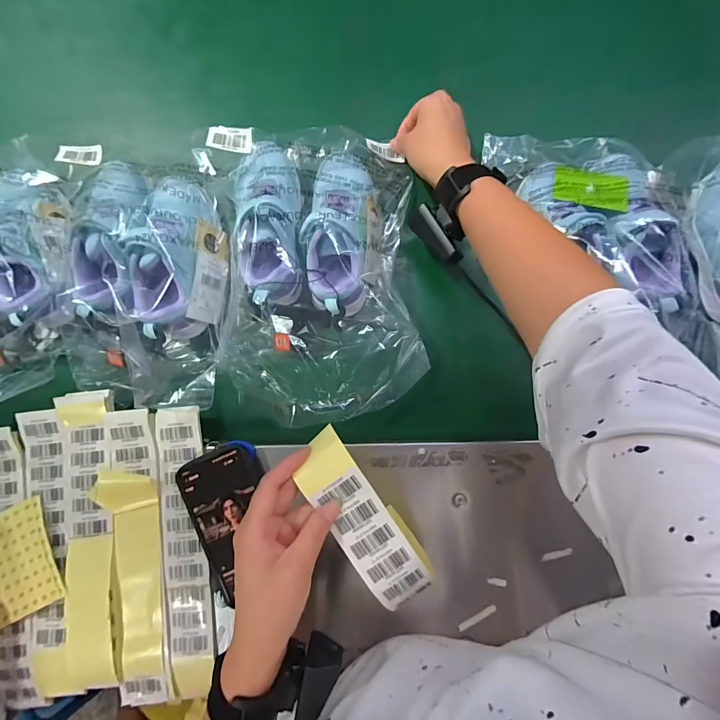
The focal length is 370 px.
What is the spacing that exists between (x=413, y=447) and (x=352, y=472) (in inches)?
4.73

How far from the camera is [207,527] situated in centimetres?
39.8

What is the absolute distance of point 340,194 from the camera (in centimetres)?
40.7

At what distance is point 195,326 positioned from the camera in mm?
438

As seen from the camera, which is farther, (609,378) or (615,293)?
(615,293)

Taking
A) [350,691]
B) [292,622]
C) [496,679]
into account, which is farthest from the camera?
[350,691]

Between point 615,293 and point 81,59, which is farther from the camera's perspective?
point 81,59

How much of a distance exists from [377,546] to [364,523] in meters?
0.023

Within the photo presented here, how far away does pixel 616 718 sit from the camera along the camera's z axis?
18.2 centimetres

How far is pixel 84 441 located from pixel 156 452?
0.086m

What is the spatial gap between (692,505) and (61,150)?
65.7 cm

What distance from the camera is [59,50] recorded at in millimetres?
501

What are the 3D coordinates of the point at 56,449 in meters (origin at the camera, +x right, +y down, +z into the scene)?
(-0.351, 0.104, 0.426)

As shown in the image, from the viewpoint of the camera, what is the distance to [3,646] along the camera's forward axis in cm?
40.3

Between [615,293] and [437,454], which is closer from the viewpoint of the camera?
[615,293]

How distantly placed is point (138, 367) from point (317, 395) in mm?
187

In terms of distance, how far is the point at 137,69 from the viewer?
1.582 ft

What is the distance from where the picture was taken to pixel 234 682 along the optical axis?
0.871 ft

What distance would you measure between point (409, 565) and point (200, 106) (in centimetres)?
57.7

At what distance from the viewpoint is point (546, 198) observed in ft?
1.311

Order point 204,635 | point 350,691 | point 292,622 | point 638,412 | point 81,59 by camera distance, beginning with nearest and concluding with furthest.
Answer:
point 638,412
point 292,622
point 350,691
point 204,635
point 81,59

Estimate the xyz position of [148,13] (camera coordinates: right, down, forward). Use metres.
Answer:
(-0.278, -0.456, 0.484)

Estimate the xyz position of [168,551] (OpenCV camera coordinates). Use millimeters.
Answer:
(-212, 212, 409)
